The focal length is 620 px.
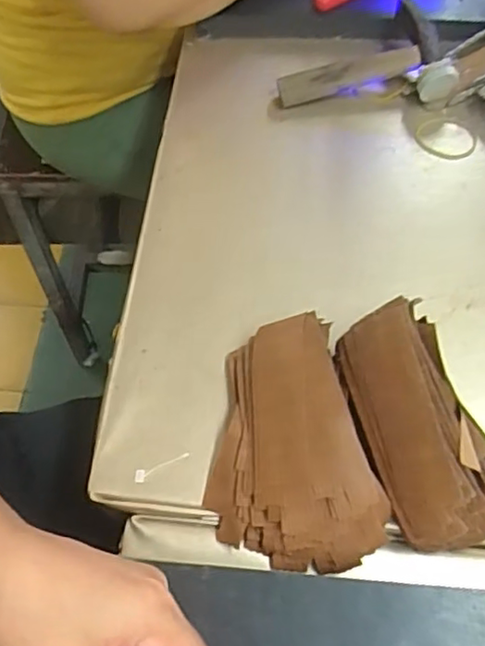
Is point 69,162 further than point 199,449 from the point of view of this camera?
Yes

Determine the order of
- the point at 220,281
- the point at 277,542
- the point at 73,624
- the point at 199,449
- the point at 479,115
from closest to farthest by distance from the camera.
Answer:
the point at 73,624, the point at 277,542, the point at 199,449, the point at 220,281, the point at 479,115

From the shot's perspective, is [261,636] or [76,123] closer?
[261,636]

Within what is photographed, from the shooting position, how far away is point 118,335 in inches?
16.26

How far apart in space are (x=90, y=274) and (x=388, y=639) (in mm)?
1015

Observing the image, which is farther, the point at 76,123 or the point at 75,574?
the point at 76,123

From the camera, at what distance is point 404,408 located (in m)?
0.337

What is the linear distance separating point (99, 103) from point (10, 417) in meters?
0.347

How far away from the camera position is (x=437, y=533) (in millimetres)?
325

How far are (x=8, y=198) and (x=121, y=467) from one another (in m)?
0.591

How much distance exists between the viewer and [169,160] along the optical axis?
50.7 cm

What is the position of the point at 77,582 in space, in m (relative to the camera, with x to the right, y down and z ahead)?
(-0.068, 0.107, 0.247)

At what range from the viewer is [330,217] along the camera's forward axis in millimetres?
464

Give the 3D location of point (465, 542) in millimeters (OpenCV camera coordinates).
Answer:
(120, 120, 334)

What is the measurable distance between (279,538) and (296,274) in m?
0.182

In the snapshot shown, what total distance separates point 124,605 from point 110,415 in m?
0.151

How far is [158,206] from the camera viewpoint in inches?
19.04

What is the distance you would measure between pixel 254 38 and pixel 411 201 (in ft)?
0.756

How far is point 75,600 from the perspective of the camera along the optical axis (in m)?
0.241

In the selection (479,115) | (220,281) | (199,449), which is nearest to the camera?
(199,449)

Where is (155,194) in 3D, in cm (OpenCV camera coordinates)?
(-6.9, -10.0, 49.3)

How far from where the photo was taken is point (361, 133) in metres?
0.506

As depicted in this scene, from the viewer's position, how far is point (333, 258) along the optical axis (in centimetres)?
44.3
